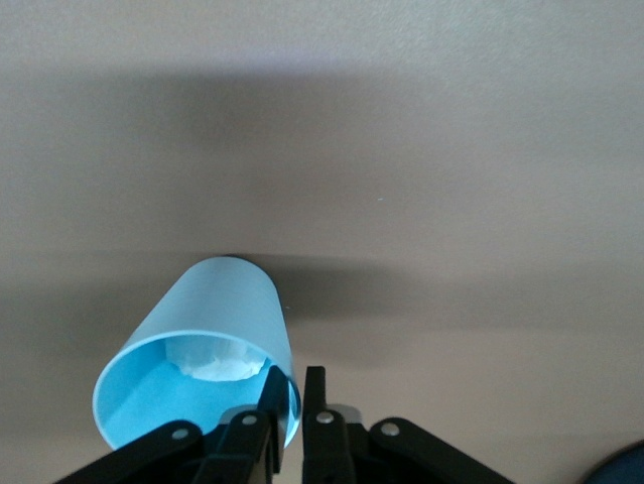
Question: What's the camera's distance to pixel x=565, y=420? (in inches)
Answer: 9.9 in

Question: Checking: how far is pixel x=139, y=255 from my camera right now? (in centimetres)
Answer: 20.5 cm

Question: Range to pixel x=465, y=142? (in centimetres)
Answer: 17.5 cm

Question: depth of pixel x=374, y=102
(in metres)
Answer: 0.169 m

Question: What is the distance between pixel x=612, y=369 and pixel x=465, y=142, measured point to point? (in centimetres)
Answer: 17.2 cm

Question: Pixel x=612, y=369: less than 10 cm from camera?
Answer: No

